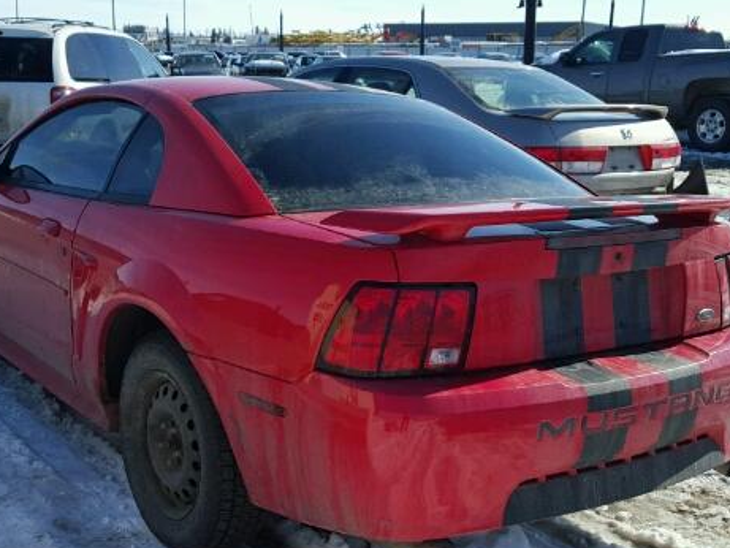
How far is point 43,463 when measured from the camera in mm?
3523

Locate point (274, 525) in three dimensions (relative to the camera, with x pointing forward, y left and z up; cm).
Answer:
(315, 31, -86)

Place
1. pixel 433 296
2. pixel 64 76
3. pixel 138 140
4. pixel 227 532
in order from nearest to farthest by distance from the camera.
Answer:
pixel 433 296 < pixel 227 532 < pixel 138 140 < pixel 64 76

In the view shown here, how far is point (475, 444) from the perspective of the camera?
7.56 feet

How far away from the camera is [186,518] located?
114 inches

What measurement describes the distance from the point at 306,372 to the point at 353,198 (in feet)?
2.57

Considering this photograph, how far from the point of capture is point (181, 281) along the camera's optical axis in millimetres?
2778

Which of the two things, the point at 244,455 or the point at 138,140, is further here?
the point at 138,140

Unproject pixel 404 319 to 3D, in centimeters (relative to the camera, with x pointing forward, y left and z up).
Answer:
(234, -10, -11)

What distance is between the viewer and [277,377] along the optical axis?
245 cm

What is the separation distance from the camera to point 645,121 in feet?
22.9

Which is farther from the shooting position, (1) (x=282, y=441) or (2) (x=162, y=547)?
(2) (x=162, y=547)

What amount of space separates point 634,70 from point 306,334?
12.9 metres

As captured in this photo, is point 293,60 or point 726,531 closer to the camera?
point 726,531

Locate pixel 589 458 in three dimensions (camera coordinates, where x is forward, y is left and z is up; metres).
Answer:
(2.48, -0.60, -0.49)

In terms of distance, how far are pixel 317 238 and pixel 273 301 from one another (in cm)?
21

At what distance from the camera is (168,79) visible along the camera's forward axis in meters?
3.67

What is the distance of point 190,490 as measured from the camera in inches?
114

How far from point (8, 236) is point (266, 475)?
1993 mm

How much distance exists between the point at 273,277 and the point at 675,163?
5428 millimetres

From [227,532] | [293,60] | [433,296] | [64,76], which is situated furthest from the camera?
[293,60]

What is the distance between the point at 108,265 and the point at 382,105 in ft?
4.11

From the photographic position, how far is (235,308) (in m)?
2.58
